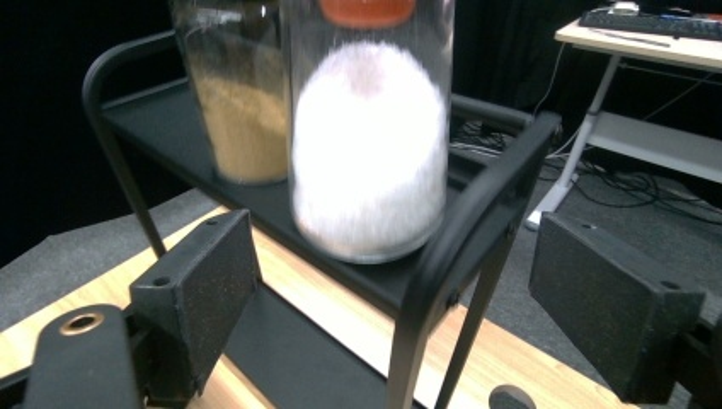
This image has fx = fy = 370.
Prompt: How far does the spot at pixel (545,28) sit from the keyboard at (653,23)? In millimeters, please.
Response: ~633 mm

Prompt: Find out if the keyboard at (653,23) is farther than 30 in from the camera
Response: Yes.

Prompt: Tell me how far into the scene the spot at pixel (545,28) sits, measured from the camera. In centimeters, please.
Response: 174.4 cm, roughly.

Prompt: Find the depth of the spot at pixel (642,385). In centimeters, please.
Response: That's 6.8 cm.

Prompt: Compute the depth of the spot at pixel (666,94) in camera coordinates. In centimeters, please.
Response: Somewhere near 156.7 cm.

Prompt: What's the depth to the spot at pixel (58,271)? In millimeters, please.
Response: Its depth is about 1342 mm.

